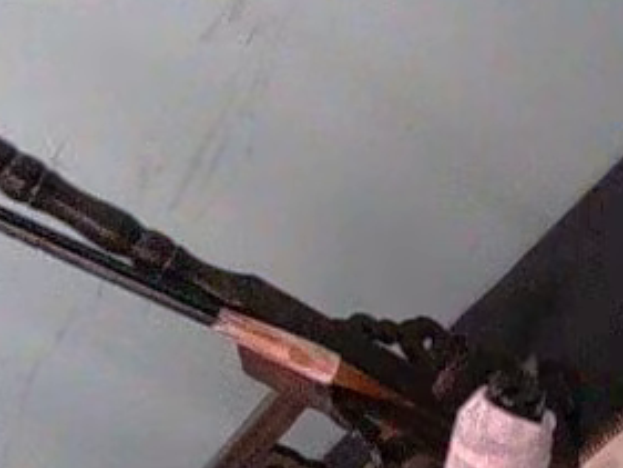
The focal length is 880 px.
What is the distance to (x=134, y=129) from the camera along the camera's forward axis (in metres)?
0.44

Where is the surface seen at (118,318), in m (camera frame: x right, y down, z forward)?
(-0.110, 0.049, 0.520)

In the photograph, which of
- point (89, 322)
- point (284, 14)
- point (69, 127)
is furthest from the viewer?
point (89, 322)

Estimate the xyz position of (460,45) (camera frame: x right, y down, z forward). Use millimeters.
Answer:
(65, -82, 378)

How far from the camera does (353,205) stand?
17.31 inches

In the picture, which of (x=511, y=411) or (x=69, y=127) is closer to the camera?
(x=511, y=411)

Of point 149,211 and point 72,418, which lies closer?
point 149,211

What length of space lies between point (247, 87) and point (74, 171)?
10.8cm

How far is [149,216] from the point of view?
46.9 centimetres

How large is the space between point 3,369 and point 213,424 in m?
0.13

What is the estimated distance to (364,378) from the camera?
0.854ft

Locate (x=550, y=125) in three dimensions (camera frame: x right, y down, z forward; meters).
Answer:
(0.110, -0.050, 0.392)

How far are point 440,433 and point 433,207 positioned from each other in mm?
180

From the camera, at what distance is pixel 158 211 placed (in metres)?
0.47

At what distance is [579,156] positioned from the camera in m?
0.40

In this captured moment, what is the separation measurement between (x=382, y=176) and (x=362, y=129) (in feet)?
0.09

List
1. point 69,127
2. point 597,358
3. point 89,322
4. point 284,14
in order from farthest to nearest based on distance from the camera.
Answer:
point 89,322
point 69,127
point 284,14
point 597,358

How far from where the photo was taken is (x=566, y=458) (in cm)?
29.3

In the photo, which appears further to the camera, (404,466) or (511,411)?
(404,466)

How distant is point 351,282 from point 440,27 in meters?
0.15

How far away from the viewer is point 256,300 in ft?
0.86

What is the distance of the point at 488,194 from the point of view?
42.0 cm

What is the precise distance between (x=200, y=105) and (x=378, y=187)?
9.2cm
